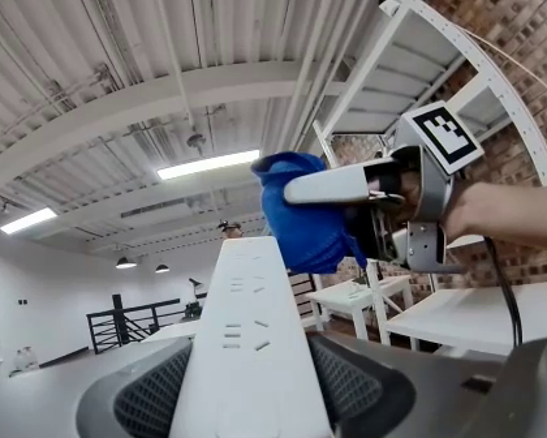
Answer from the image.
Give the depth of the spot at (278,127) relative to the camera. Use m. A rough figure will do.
2.7 meters
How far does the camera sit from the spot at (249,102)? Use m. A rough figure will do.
2.1 meters
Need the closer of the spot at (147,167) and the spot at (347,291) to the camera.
the spot at (347,291)
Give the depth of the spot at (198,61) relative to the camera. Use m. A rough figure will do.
1.5 meters
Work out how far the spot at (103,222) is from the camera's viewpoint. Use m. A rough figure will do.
3.3 meters
